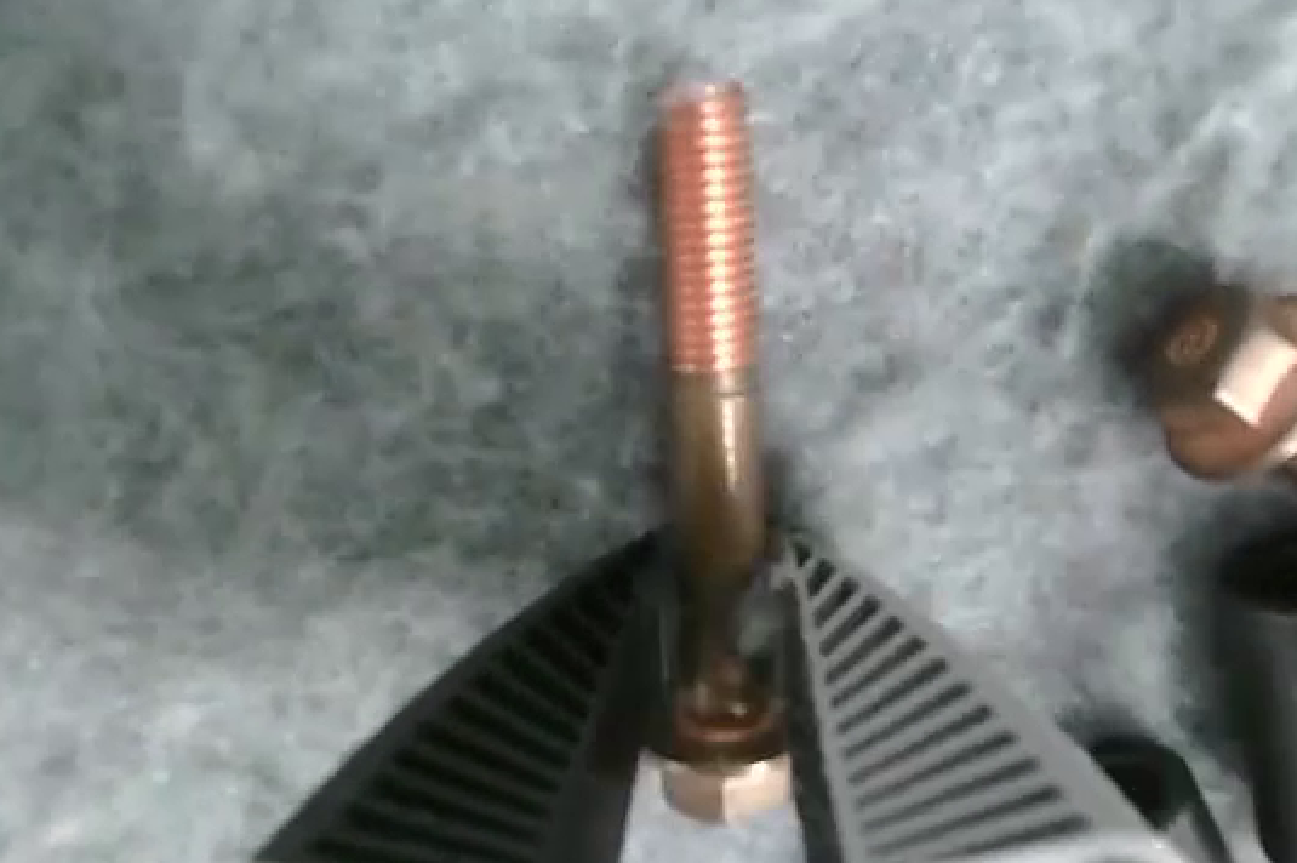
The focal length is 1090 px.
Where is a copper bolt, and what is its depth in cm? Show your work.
Location: (726, 682)
Endpoints: (694, 87), (729, 762)
Apparent span = sqrt((729 - 694)^2 + (762 - 87)^2) = 676 px
True span ≈ 7.0 cm
Distance = focal length * true span / apparent span = 1090 * 7.0 / 676 = 11.3 cm
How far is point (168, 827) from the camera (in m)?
0.129
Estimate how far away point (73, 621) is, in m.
0.121
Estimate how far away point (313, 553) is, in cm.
11.7
